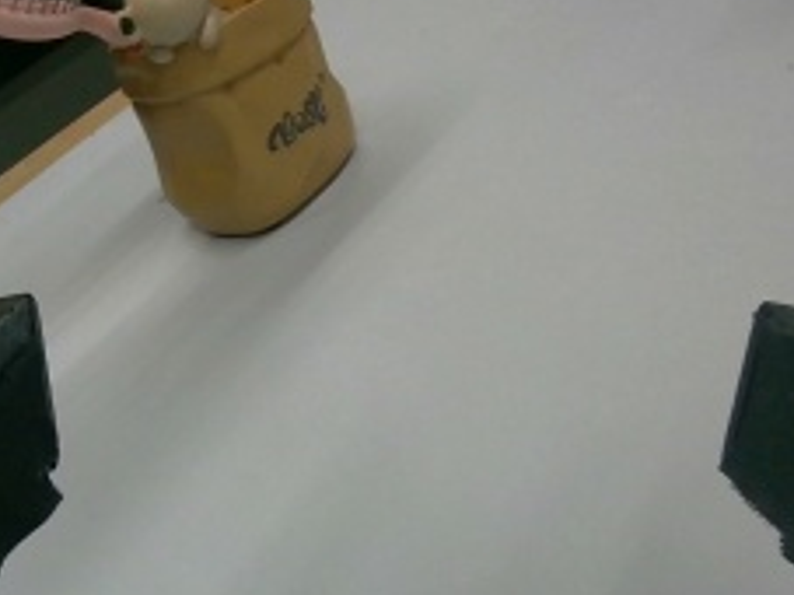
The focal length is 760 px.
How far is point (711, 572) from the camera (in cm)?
15.2
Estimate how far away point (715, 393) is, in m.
0.181
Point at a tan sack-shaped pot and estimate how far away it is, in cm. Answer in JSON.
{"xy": [239, 103], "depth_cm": 26.8}
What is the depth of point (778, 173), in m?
0.227
